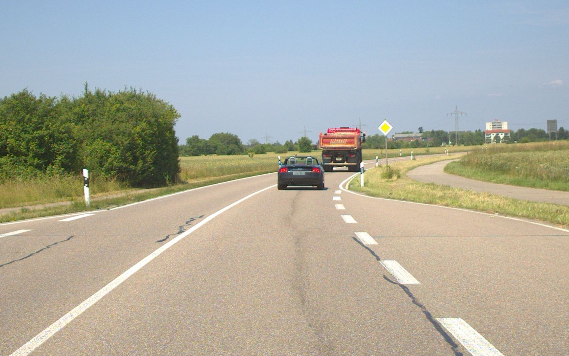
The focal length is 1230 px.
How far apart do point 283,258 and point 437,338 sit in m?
7.36

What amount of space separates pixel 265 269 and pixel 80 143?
49.2 meters

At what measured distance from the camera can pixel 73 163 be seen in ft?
209

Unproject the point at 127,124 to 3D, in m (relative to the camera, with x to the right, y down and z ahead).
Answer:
(-8.98, -3.03, 70.09)

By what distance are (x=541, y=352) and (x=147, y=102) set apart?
65339 millimetres

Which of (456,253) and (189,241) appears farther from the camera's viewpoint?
(189,241)

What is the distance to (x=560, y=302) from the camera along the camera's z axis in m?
12.5

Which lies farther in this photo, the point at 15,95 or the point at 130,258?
the point at 15,95

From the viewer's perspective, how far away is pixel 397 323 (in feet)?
35.7

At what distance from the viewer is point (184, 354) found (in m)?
9.19

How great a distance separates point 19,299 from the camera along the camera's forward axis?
40.7 ft

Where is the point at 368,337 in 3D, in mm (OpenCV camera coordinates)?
(689, 1302, 10104)

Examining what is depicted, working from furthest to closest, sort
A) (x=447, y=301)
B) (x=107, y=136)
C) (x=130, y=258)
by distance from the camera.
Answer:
1. (x=107, y=136)
2. (x=130, y=258)
3. (x=447, y=301)

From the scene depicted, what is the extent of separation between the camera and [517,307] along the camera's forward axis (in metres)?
12.1

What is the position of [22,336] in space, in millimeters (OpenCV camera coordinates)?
(-2156, 1294, 10089)

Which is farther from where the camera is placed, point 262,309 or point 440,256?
point 440,256

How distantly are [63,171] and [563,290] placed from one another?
5097 centimetres

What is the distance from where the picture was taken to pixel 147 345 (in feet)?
31.5

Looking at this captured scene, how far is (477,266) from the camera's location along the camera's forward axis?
16.5 meters

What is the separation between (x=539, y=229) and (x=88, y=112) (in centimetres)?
5049

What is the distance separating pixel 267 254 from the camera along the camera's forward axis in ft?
59.3

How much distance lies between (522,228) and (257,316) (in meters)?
13.5

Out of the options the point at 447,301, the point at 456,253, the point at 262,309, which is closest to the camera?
the point at 262,309
